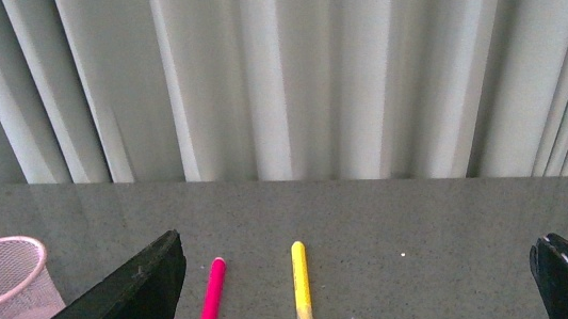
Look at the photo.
1. How far should you strafe to line up with the pink pen seen at column 208, row 313 in cm?
Just about 11.9 cm to the left.
2. How much reach is still needed along the approach axis to get level with the pink pen seen at column 208, row 313 in cm?
21.2 cm or so.
